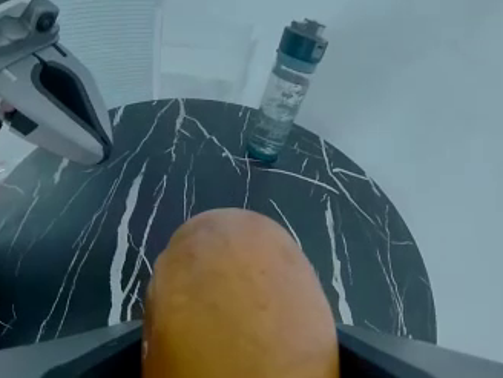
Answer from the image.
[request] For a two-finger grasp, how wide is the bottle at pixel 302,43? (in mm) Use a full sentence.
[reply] A grasp on the bottle at pixel 302,43 requires a jaw opening of about 64 millimetres.
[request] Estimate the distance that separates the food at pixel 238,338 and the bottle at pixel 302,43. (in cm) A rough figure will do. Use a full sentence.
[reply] Measured in 3D, the distance from the food at pixel 238,338 to the bottle at pixel 302,43 is 38 centimetres.
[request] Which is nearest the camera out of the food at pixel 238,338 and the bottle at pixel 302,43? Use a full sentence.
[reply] Of the two, the food at pixel 238,338 and the bottle at pixel 302,43, the one nearest the camera is the food.
